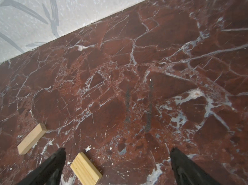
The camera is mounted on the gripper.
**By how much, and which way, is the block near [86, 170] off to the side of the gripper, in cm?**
5.5 centimetres to the left

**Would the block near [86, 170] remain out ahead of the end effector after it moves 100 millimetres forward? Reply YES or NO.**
NO

